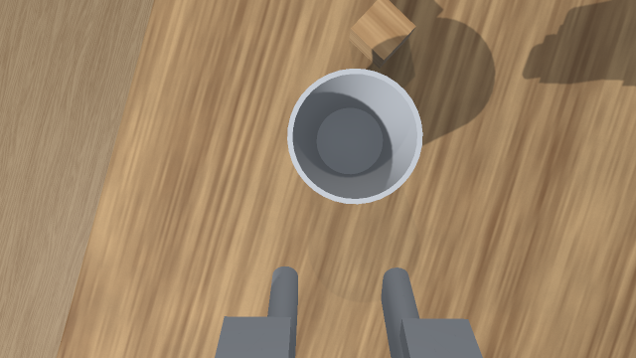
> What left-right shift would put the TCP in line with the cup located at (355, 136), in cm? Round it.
For the fingers to line up with the cup located at (355, 136), the hand should shift 2 centimetres to the right.
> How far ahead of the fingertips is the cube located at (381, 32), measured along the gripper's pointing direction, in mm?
Ignoring sideways offset, the cube located at (381, 32) is ahead of the fingertips along the gripper's axis by 190 millimetres.
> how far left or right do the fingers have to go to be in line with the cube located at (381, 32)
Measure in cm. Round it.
Taken left-right from the claw, the cube located at (381, 32) is located 3 centimetres to the right.
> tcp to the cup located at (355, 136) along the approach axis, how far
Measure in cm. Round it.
In the gripper's forward direction, the gap from the tips to the cup located at (355, 136) measures 19 centimetres.
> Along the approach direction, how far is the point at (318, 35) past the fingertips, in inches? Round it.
The forward offset of the point at (318, 35) from the gripper's fingertips along the gripper's pointing direction is 9 inches.
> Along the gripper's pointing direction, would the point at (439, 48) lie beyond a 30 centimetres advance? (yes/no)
No.
